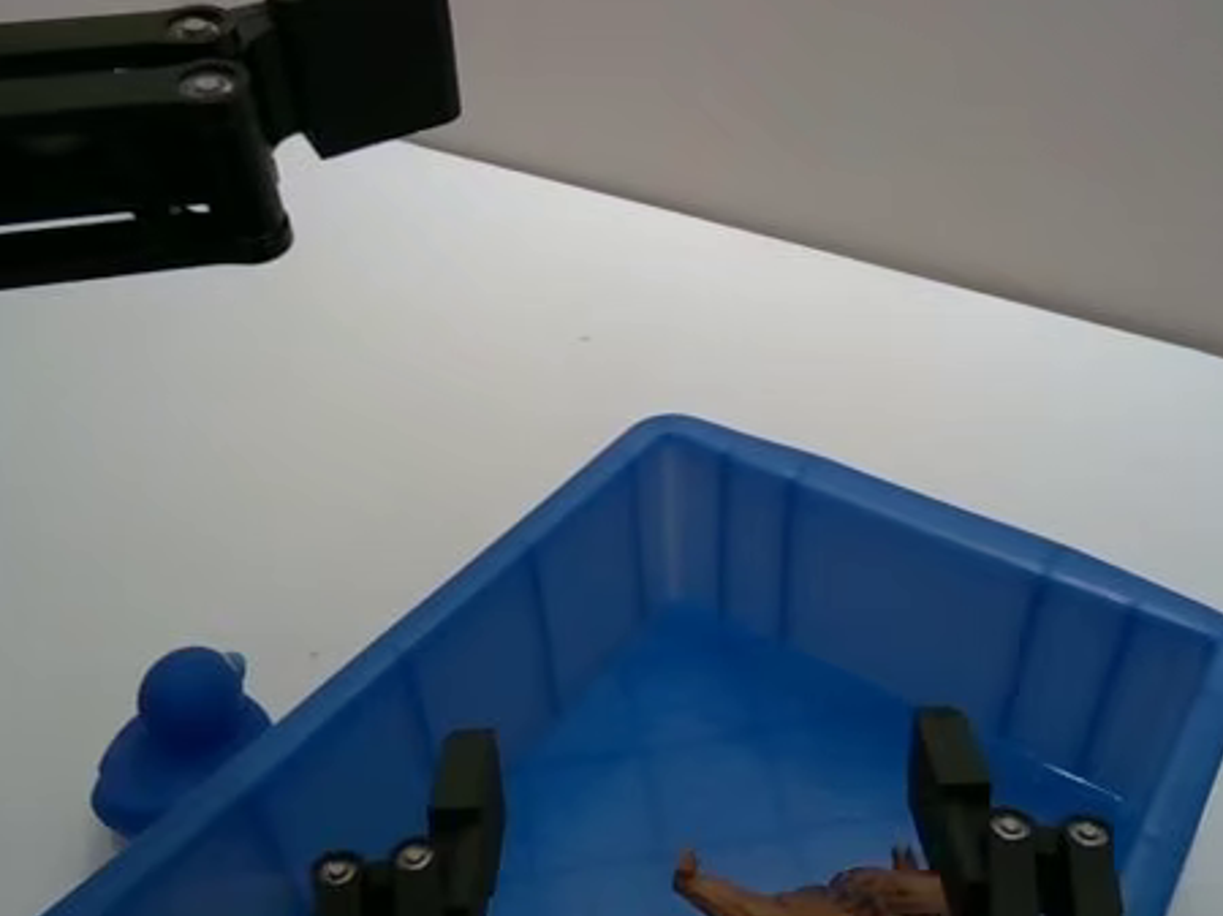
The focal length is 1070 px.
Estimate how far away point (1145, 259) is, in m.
0.483
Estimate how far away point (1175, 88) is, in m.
0.439
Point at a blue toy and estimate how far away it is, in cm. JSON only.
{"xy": [194, 721], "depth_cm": 29.1}
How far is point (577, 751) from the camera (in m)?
0.316
